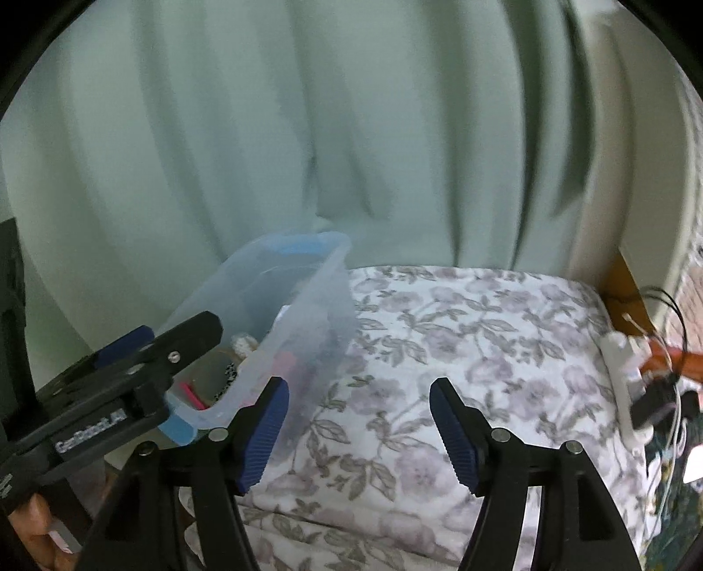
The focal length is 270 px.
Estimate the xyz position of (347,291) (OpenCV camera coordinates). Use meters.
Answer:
(-0.012, -0.024, 0.385)

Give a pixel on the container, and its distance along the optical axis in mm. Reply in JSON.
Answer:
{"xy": [317, 316], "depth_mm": 298}

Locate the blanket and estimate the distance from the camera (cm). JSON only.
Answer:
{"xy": [462, 333], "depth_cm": 39.2}

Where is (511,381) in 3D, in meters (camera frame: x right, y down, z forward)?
(0.207, 0.098, 0.309)

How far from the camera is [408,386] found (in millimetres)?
347

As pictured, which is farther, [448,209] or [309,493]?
[448,209]

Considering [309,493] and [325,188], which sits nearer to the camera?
[309,493]

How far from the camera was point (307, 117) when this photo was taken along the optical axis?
0.365 metres

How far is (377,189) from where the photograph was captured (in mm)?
417

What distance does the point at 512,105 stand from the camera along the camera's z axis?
0.772 ft

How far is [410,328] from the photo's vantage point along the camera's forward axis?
16.66 inches

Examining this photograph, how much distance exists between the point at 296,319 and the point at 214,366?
20.9cm

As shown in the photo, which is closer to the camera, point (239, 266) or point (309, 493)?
point (309, 493)

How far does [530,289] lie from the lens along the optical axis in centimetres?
42.6

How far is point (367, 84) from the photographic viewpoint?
285 millimetres

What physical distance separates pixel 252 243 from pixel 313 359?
228mm

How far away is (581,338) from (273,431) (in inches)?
17.83

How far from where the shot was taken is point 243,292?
42.5 centimetres

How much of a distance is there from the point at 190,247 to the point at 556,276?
668 mm
